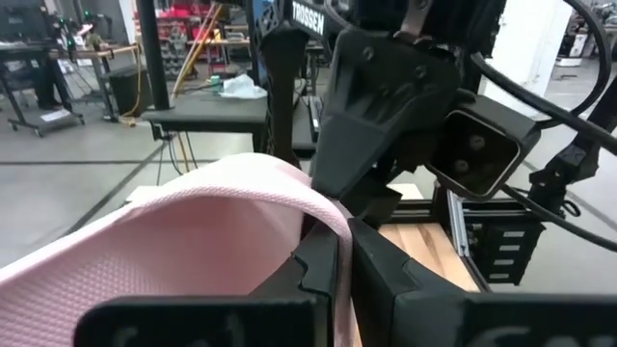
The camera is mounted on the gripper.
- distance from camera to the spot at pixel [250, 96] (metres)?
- ~1.101 metres
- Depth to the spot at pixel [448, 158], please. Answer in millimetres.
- ~185 millimetres
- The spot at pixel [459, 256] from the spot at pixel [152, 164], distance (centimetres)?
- ~291.9 centimetres
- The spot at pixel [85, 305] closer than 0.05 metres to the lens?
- No
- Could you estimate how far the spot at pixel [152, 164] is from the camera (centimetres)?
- ~290.8 centimetres
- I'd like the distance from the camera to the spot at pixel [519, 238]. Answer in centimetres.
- ~69.8 centimetres
